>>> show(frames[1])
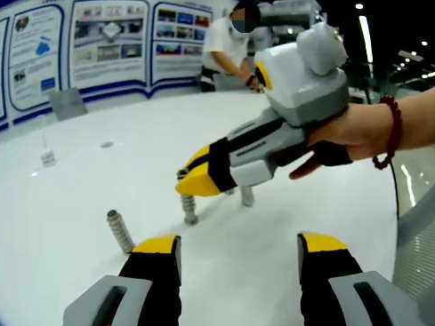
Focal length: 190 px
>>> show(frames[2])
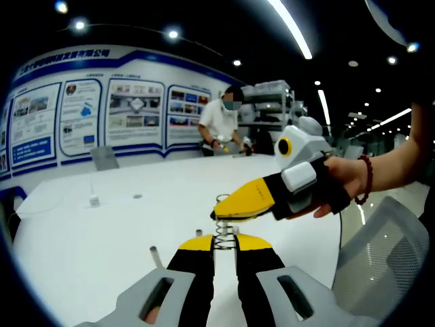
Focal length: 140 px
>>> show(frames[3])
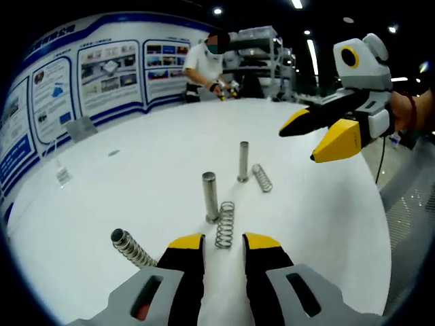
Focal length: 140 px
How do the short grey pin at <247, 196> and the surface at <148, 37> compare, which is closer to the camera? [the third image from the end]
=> the short grey pin at <247, 196>
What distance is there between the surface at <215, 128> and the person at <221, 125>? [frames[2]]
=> around 0.073 m
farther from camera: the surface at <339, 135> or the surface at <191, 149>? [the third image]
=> the surface at <191, 149>
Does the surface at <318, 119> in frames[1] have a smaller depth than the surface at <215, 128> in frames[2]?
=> yes
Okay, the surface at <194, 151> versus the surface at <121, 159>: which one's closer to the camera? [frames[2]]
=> the surface at <121, 159>
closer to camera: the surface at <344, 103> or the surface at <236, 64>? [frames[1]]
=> the surface at <344, 103>
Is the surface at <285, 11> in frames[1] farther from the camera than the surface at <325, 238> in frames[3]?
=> yes
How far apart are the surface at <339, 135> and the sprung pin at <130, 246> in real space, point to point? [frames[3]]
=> around 0.164 m
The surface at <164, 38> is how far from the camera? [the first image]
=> around 1.933 m
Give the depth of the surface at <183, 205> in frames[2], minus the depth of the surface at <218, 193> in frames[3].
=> 0.253 m
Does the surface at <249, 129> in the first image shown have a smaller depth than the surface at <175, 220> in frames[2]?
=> yes
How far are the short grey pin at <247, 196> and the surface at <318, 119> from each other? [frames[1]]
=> around 0.156 m
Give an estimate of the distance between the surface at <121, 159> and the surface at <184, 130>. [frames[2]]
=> around 1.221 m
